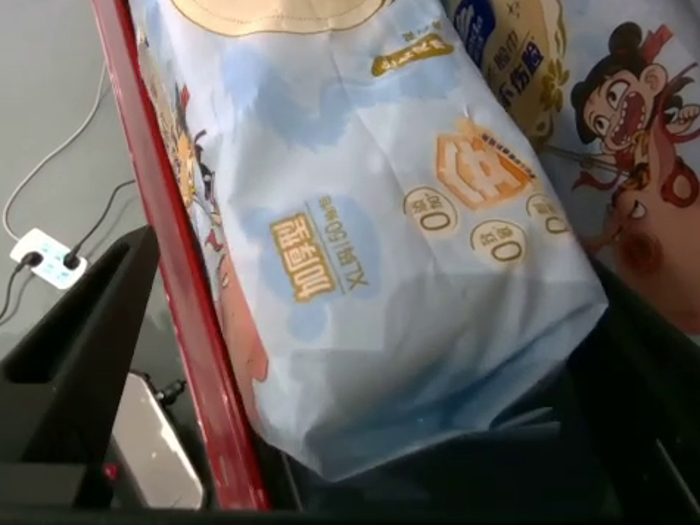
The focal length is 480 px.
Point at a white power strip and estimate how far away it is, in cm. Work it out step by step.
Position in the image: (55, 273)
Edge pixels: (39, 275), (59, 242)
Span in the image = sqrt((59 - 39)^2 + (275 - 242)^2) = 39 px
Real span: about 9.1 cm
Distance from the camera = focal length * real span / span in the image = 480 * 9.1 / 39 = 112.0 cm
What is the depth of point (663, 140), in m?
0.125
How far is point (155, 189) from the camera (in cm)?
23.1
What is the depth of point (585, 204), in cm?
15.3
